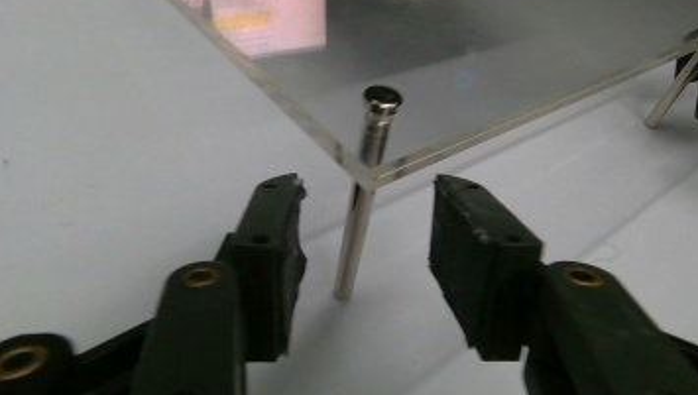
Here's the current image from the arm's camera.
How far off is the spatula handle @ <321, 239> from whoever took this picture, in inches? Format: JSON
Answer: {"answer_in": null}
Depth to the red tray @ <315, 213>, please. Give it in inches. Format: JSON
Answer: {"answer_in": null}
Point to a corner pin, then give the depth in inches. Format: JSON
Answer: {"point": [358, 211], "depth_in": 3.7}
